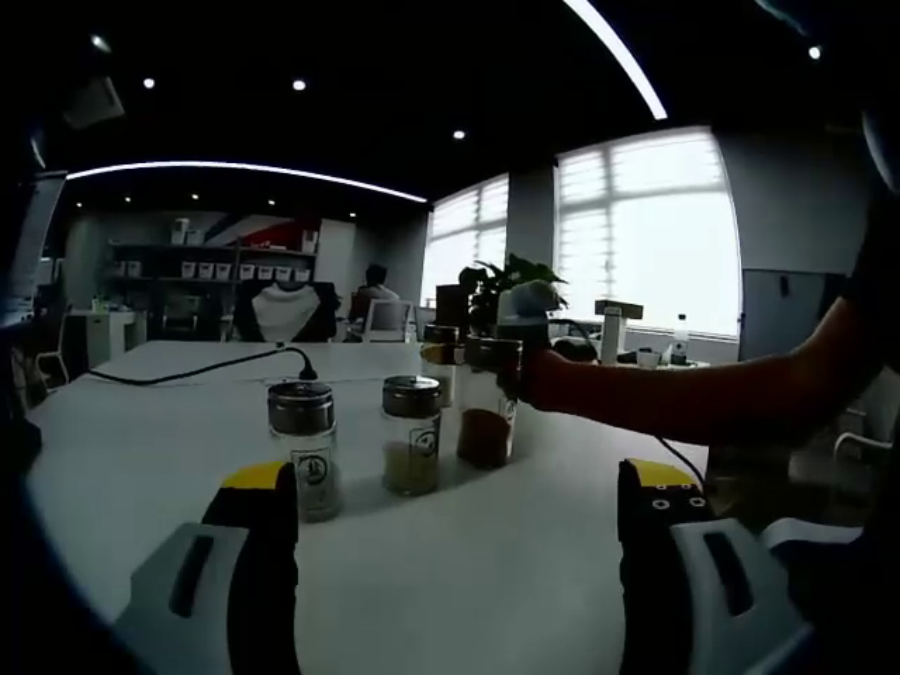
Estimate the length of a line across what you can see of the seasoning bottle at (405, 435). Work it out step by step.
Physical size: about 4.1 cm
Opposite edges: (384, 435), (439, 435)
Size in pixels = 439 - 384 = 55 px
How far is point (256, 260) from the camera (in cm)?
389.8
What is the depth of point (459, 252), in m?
3.787
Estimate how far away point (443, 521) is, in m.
0.175
